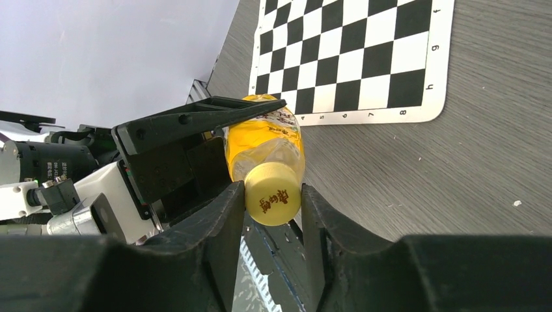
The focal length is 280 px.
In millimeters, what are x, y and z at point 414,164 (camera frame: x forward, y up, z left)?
(272, -7, -133)

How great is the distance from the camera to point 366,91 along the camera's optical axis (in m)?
0.320

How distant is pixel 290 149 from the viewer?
0.590ft

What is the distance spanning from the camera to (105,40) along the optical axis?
0.588 metres

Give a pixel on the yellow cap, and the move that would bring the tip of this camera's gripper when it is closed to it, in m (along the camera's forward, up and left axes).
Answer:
(272, 201), offset (-0.006, -0.006, 0.000)

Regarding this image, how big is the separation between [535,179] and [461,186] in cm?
4.8

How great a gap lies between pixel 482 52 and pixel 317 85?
190 mm

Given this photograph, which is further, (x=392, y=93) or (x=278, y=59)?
(x=278, y=59)

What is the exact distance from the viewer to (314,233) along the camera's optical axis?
0.300 ft

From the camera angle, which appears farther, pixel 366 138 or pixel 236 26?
pixel 236 26

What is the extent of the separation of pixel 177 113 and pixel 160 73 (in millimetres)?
543

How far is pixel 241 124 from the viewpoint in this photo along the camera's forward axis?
0.723 feet

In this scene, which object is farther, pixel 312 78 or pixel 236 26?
pixel 236 26

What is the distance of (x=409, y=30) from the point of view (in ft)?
0.941

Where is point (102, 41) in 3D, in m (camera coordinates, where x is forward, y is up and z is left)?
(0.585, 0.243, 0.368)

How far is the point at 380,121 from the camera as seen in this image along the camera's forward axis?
0.301 m

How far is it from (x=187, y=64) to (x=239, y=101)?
51.5 cm

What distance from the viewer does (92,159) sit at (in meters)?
0.244
